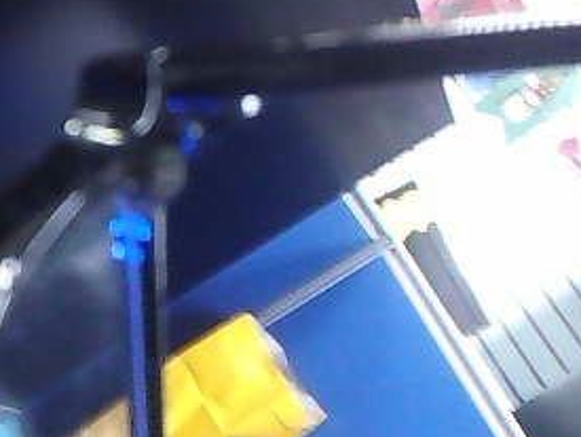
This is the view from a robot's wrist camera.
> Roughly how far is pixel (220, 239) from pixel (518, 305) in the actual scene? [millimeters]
1573
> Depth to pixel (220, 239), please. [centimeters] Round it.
56
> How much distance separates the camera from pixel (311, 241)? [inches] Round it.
34
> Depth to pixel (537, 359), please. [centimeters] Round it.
198
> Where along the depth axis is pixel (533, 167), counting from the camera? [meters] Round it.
2.15
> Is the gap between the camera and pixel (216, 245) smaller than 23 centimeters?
No
